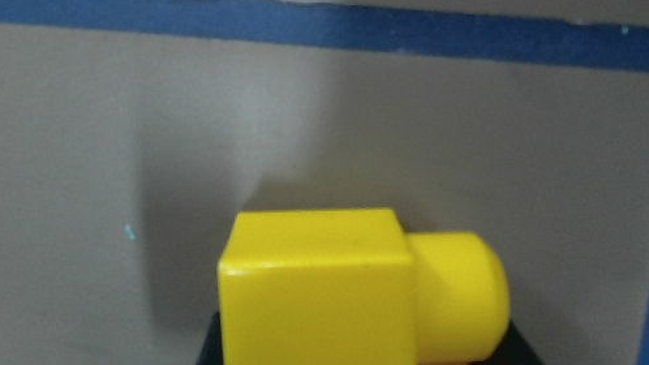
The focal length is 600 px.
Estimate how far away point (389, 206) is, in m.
0.17
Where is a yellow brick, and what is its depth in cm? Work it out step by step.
Pixel: (343, 310)
Endpoints: (220, 318), (510, 318)
Size in pixels = 510 - 220 = 290 px
Actual size: about 6.4 cm
Depth = focal length * actual size / size in pixels = 600 * 6.4 / 290 = 13.2 cm
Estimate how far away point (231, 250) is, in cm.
12.9
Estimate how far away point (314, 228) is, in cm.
13.9
